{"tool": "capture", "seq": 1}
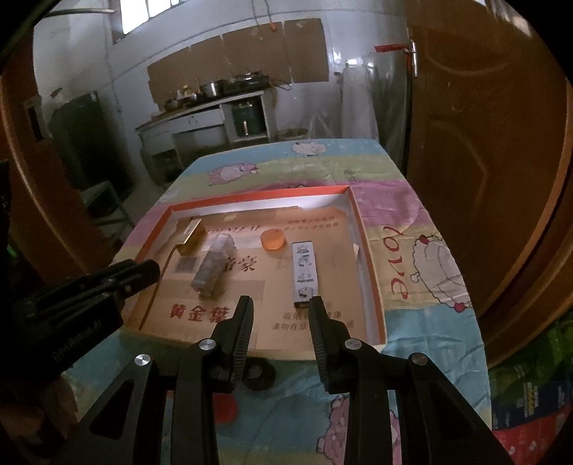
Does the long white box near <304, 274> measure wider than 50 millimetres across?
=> no
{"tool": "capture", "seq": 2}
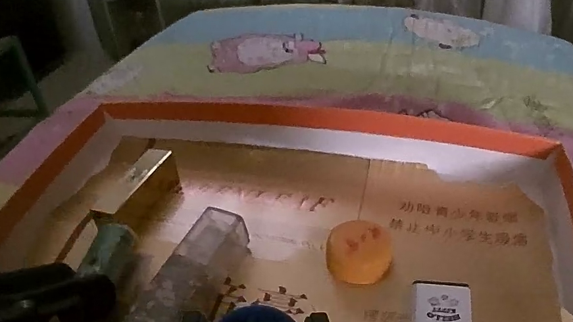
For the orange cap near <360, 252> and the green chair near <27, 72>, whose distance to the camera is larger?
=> the green chair
